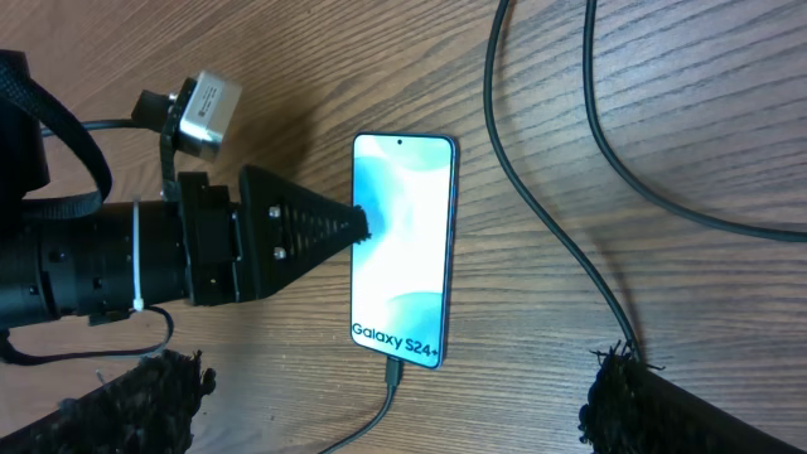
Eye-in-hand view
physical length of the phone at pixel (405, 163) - 6 in
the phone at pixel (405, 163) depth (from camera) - 10 in
